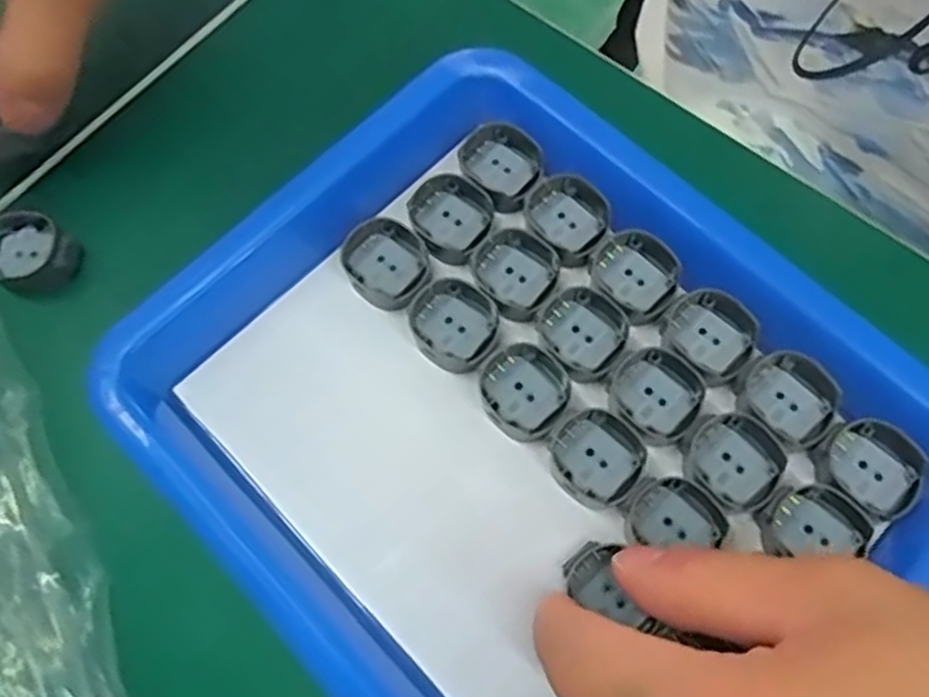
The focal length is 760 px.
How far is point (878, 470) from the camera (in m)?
0.213
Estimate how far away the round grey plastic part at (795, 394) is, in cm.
22.6
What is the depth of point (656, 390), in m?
0.226
